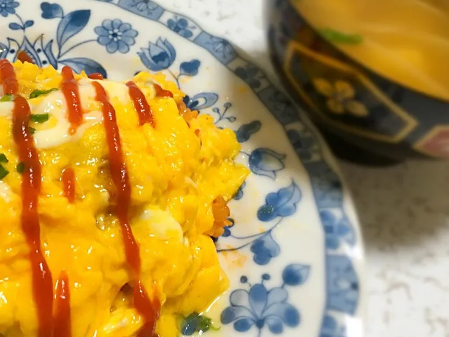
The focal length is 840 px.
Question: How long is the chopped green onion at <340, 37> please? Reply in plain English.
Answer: Judging from the image, the chopped green onion at <340, 37> is about 1.6cm long.

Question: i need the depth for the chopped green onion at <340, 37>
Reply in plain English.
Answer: Along the camera's viewing axis, the chopped green onion at <340, 37> is 29.6cm out.

